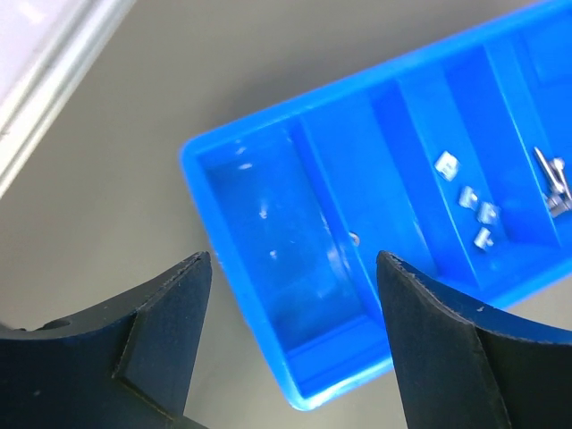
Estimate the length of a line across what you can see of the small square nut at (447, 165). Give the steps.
Actual size ≈ 2.3 cm
Opposite edges: (439, 157), (456, 174)
Apparent size = sqrt((456 - 439)^2 + (174 - 157)^2) = 24 px
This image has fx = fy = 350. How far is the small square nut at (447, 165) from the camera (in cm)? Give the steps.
Distance = focal length * actual size / apparent size = 350 * 2.3 / 24 = 33.5 cm
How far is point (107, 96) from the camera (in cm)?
29.7
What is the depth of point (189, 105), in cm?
30.6
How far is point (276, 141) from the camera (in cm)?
31.1
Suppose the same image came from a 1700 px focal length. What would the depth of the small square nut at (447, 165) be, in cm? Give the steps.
Distance = focal length * actual size / apparent size = 1700 * 2.3 / 24 = 162.9 cm
